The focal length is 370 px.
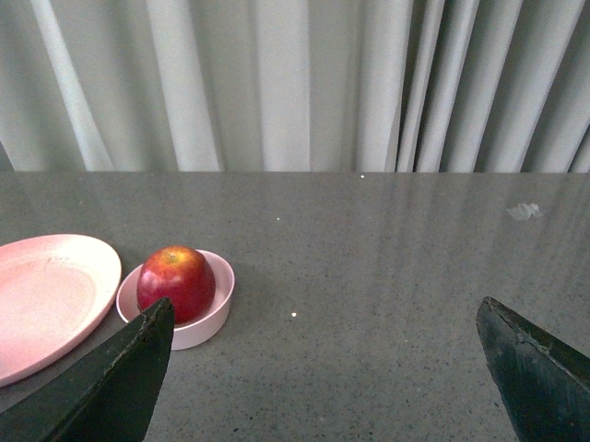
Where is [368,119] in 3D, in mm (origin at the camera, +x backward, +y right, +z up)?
(-657, 131, 191)

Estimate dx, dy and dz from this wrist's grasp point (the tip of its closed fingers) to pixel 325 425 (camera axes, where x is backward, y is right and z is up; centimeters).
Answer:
(-20.5, 1.8, -14.5)

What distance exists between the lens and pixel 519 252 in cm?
50.5

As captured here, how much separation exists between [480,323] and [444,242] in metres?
0.45

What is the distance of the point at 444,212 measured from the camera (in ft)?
1.96

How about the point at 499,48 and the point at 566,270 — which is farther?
the point at 499,48

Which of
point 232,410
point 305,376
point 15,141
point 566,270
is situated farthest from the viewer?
point 15,141

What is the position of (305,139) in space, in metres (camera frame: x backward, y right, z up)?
(-0.680, 0.019, 0.159)

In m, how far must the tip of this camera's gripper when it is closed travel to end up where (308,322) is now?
0.31

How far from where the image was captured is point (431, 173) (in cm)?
72.6

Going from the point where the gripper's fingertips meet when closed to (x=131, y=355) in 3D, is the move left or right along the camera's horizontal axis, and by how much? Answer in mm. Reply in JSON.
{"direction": "left", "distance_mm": 43}

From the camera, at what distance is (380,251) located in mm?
506

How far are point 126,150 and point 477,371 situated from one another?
690 mm

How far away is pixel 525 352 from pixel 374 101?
611 mm

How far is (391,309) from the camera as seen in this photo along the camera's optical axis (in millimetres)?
415

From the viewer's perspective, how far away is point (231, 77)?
64.5 centimetres

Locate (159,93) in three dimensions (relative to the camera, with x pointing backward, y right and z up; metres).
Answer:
(-0.666, -0.248, 0.241)

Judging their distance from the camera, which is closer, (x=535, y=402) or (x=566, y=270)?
(x=535, y=402)

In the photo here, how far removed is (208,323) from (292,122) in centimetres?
42.0

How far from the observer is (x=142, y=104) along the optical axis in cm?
68.7

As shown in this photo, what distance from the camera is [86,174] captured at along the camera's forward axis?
0.73 m

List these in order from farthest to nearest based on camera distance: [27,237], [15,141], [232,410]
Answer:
[15,141]
[27,237]
[232,410]

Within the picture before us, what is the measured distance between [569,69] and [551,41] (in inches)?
3.11

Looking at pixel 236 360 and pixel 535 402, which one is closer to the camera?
pixel 535 402

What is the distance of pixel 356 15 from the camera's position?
0.57 m

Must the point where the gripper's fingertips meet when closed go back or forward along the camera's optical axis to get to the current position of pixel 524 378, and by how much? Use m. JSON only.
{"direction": "back", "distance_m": 0.019}

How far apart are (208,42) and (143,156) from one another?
0.27 m
